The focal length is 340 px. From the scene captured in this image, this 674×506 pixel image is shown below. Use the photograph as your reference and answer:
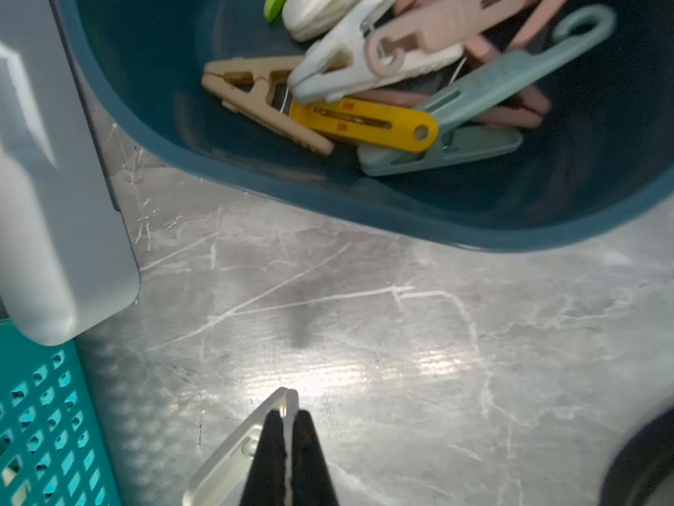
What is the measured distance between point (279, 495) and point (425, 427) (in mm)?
124

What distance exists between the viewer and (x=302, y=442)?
0.081 metres

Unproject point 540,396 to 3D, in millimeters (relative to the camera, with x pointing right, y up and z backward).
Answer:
(89, -59, -171)

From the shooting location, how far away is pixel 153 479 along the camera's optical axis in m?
0.188

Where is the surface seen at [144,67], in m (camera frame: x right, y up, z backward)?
(-0.061, 0.055, -0.098)

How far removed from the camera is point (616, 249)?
157mm

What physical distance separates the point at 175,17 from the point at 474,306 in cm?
16.3

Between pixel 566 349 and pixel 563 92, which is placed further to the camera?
pixel 566 349

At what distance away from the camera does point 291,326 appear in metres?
0.166

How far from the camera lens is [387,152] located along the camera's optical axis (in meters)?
0.123

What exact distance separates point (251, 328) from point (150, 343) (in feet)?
0.186

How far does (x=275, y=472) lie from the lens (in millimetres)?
72

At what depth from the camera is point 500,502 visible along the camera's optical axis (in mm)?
184

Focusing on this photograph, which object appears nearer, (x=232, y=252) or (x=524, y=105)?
(x=524, y=105)

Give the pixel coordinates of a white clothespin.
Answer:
(230, 466)

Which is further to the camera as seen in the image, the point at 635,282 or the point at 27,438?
the point at 635,282

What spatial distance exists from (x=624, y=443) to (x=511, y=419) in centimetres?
4.7

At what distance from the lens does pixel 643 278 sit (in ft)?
0.522
